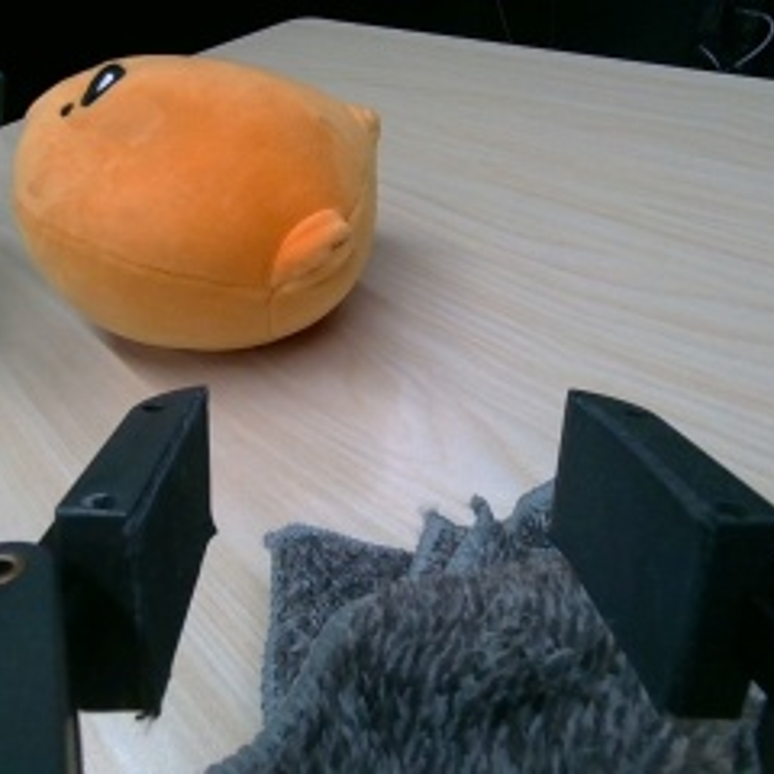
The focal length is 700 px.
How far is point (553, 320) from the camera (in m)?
0.277
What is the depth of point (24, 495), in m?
0.247
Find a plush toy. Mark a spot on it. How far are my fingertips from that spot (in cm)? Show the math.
Where the fingertips would meet: pixel (370, 427), depth ≈ 11.2 cm
Plush toy: pixel (195, 169), depth ≈ 23.2 cm
Ahead = object depth − fingertip depth = 23.2 − 11.2 = 12.0 cm
Right of the fingertips ≈ -4.9 cm
Down from the fingertips ≈ -7.9 cm
Straight-line distance = √(ahead² + right² + down²) = √(12.0² + (-4.9)² + (-7.9)²) = 15.2 cm
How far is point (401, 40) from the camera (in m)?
0.609
